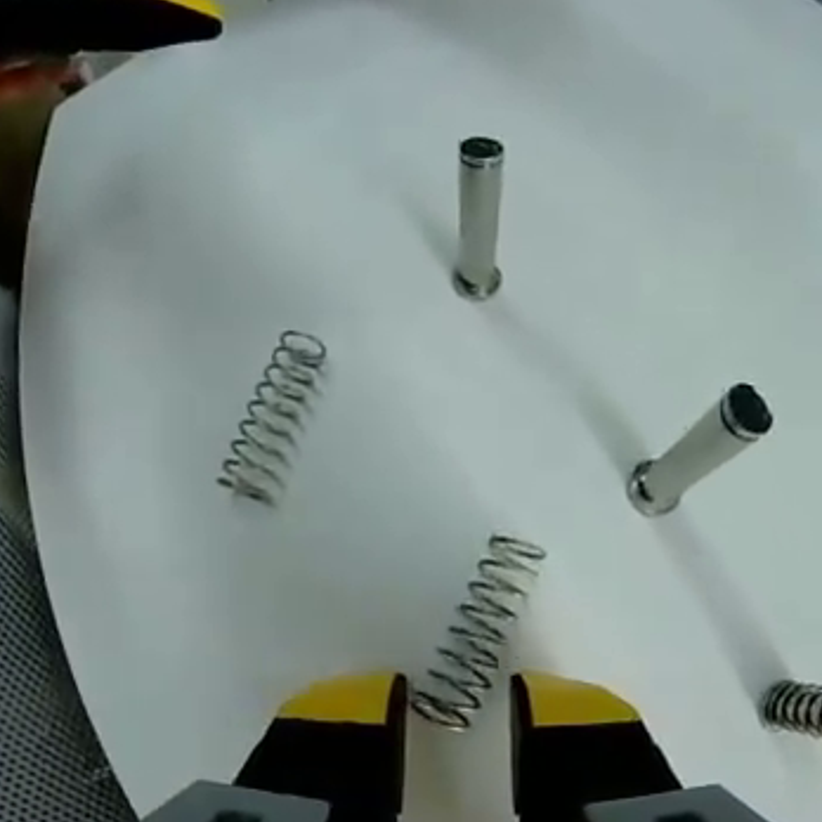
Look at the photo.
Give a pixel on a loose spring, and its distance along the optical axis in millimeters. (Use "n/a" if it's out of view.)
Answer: (487, 605), 129 mm
